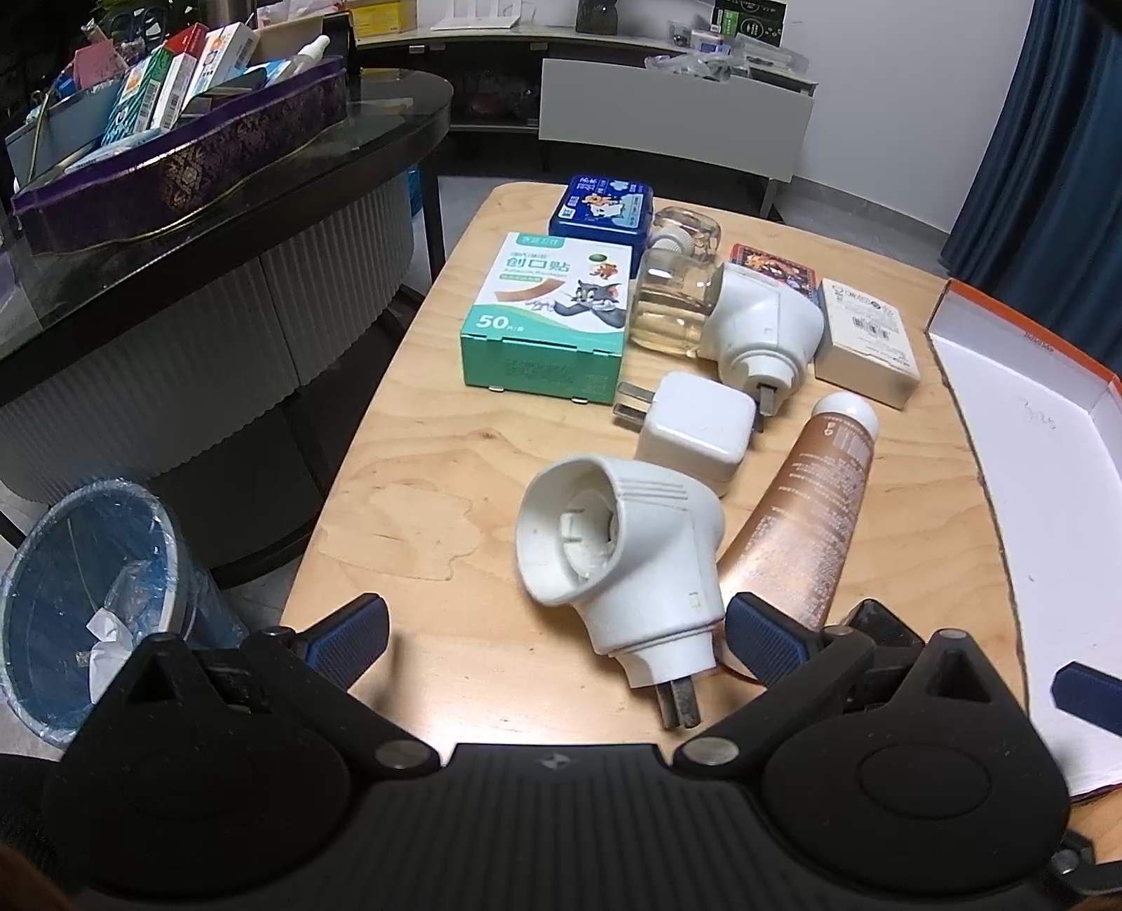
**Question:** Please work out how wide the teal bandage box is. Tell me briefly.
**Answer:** Approximately 0.07 m.

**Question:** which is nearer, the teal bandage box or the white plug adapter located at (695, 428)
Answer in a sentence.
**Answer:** The nearer one is the white plug adapter.

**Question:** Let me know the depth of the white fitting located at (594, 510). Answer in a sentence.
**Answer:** The white fitting located at (594, 510) sits about 0.16 m away.

